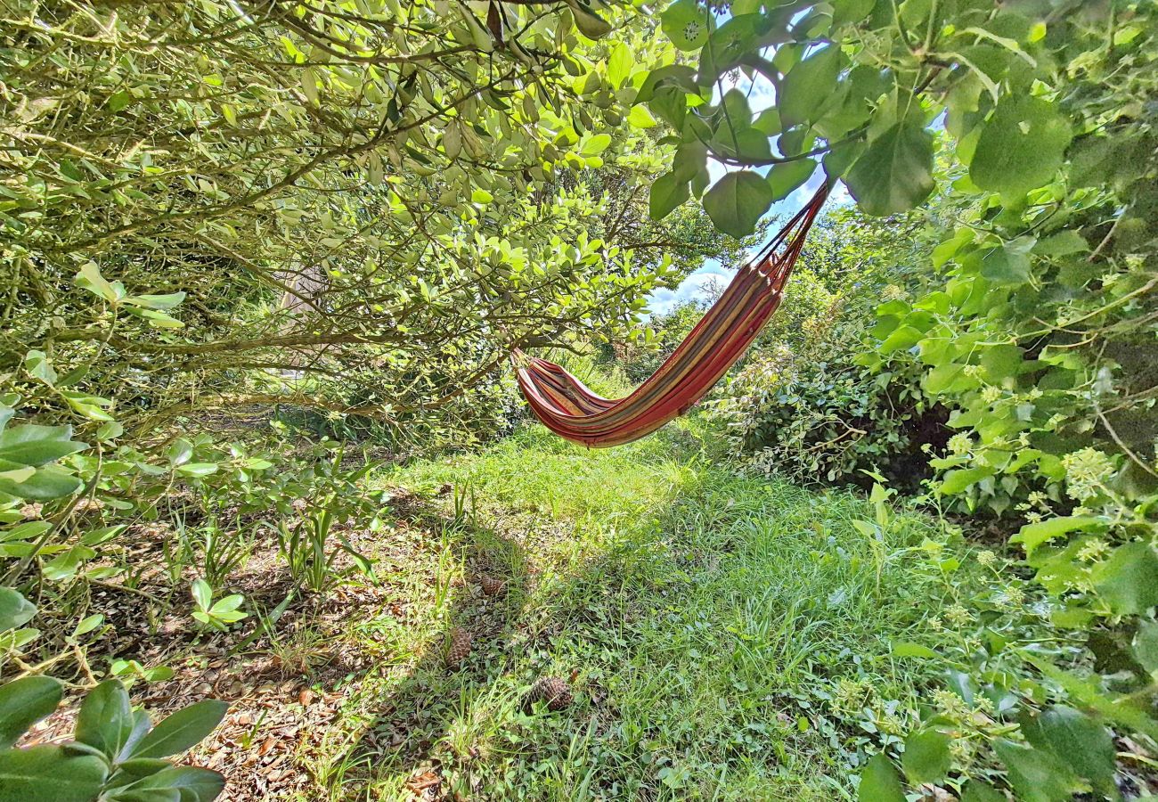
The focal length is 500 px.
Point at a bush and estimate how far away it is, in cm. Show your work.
Pixel: (830, 413)
Opposite edges: (724, 392), (946, 434)
Span in the image = √((946 - 724)² + (434 - 392)²) = 226 px
True span ≈ 170.0 cm
Distance = focal length · true span / span in the image = 500 · 170.0 / 226 = 376.1 cm
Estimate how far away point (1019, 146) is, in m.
0.696
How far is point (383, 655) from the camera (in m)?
2.247
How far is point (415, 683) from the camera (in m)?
2.142
